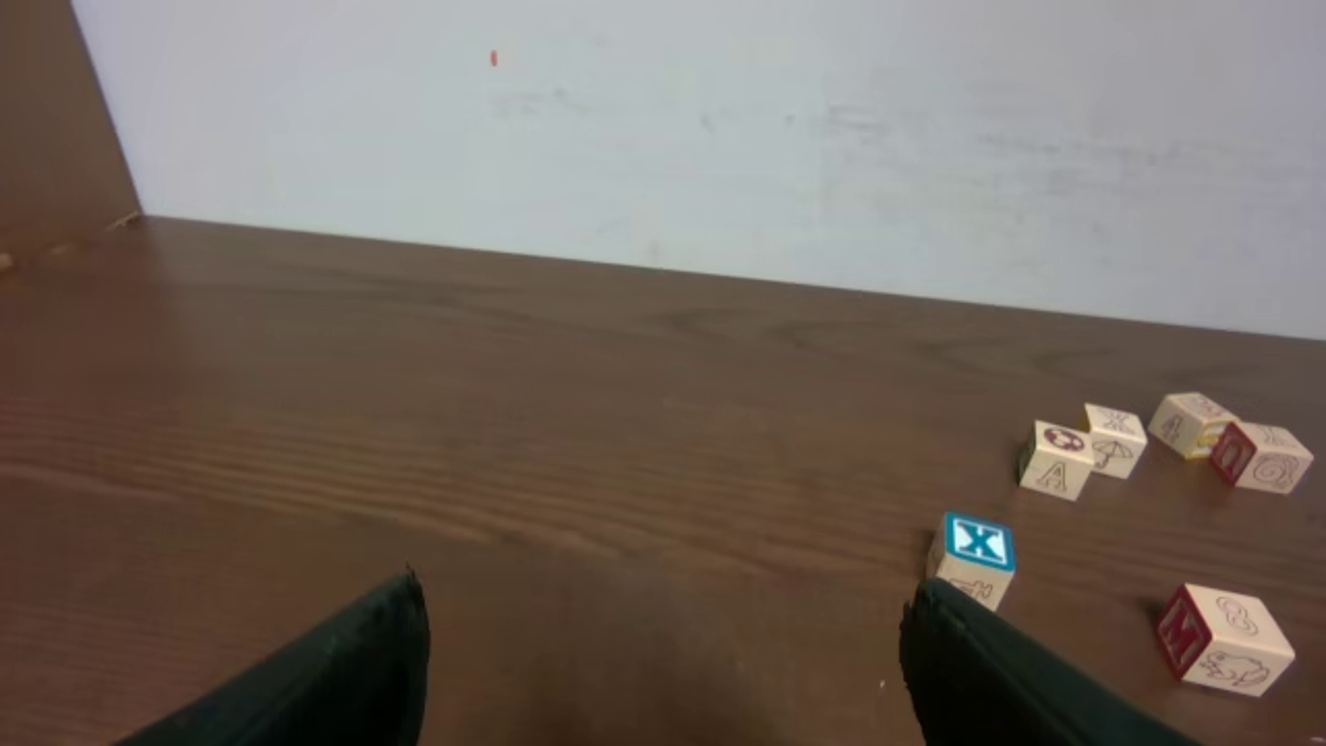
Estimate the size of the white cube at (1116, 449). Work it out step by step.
Real span ≈ 3.8 cm
Edge pixels: (1116, 411), (1116, 475)
Span in the image = 475 - 411 = 64 px
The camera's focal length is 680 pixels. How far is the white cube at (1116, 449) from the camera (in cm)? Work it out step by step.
Depth = focal length · real span / span in the image = 680 · 3.8 / 64 = 40.4 cm
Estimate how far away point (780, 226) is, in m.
0.581
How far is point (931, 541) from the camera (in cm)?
34.4
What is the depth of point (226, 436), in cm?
37.5
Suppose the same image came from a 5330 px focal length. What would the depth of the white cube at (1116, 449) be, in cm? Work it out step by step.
Depth = focal length · real span / span in the image = 5330 · 3.8 / 64 = 316.5 cm
